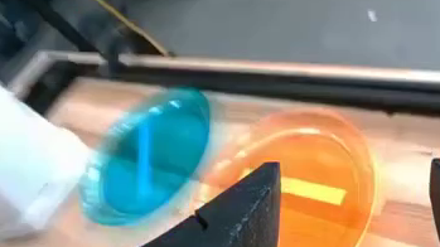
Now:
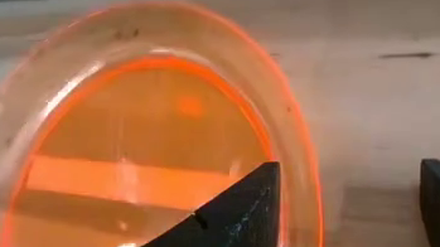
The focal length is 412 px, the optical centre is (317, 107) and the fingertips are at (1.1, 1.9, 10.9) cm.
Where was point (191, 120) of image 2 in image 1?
[323, 163]
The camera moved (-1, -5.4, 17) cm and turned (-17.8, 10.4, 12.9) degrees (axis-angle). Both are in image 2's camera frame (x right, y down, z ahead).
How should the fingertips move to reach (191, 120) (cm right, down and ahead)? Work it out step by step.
In image 1: (323, 163)
Lens distortion: small
Corrected for the turn = (323, 163) rotated by (17.8, -10.4, -12.9) degrees = (245, 40)
Shift in y = 40 - 120 = -80 px
Pixels from centre = 40 - 107 = -67 px
Depth = (focal length × move down - pixels from centre × move ahead) / shift = (412 × (-5.4) - (-67) × 17) / (-80) = (-2224.8 - (-1139)) / (-80) = -1085.8 / (-80) = 13.6 cm
Right of the camera = (x - centre x) × depth / focal length = (191 - 317) × 13.6 / 412 = -4.2 cm
Down from the camera = (y - centre y) × depth / focal length = (120 - 107) × 13.6 / 412 = 0.4 cm
Offset = (right, down, depth) - fingertips = (-4.2, 0.4, 13.6) - (1.1, 1.9, 10.9) = (-5.3, -1.5, 2.7) cm
Between the fingers? no
